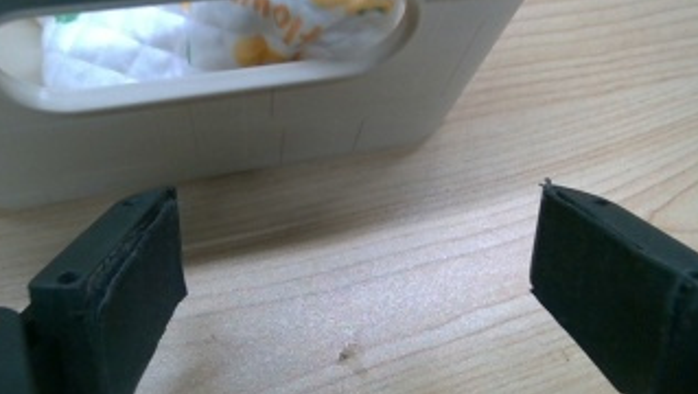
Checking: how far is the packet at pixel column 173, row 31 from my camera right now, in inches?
5.3 in

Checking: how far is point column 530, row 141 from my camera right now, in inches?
7.2 in

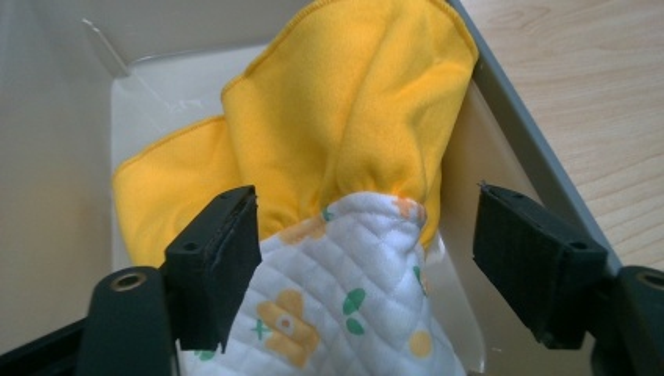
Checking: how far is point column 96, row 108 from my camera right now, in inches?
7.8 in

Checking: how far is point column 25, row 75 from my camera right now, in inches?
5.8 in

